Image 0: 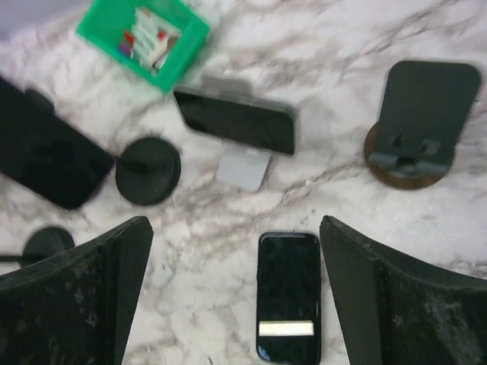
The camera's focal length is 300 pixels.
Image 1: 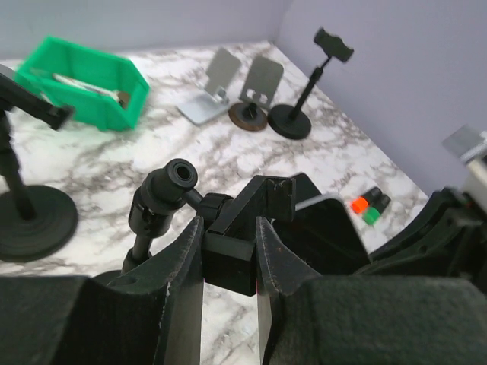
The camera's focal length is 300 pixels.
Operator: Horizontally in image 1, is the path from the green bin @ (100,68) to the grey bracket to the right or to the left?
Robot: right
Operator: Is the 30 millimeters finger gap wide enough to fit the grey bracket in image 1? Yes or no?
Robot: no
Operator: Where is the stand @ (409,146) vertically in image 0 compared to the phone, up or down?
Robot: up
